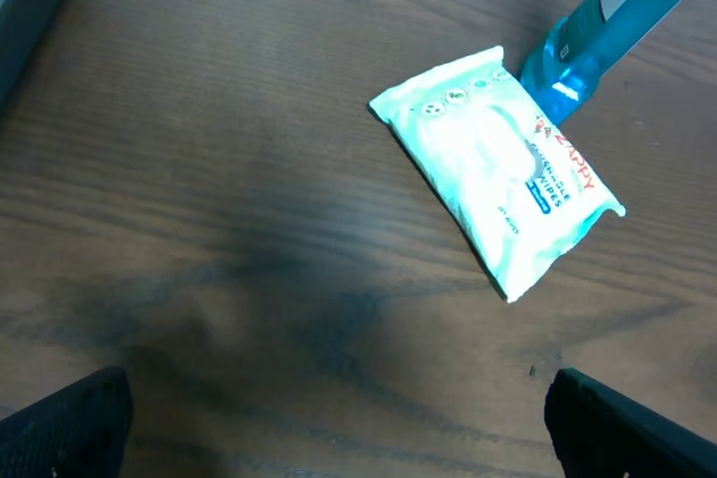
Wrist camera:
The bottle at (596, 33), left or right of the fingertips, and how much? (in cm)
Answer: 13.3 centimetres right.
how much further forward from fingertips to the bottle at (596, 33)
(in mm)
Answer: The bottle at (596, 33) is 172 millimetres ahead.
